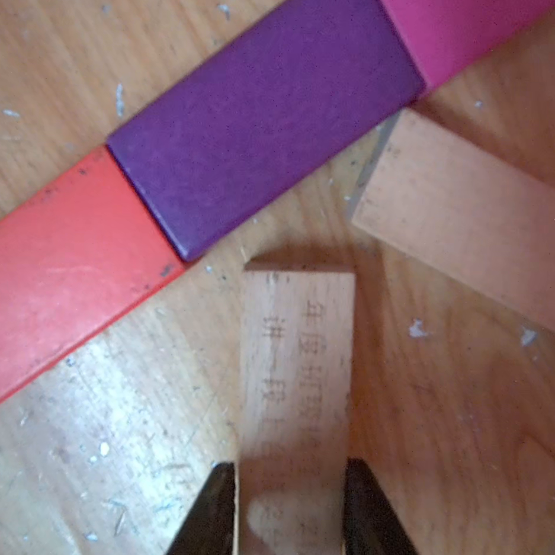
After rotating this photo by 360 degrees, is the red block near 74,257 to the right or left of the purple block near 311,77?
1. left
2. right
1
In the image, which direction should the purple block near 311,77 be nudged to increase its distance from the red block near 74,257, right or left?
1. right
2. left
1
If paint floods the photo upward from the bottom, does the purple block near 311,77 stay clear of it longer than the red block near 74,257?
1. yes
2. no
1
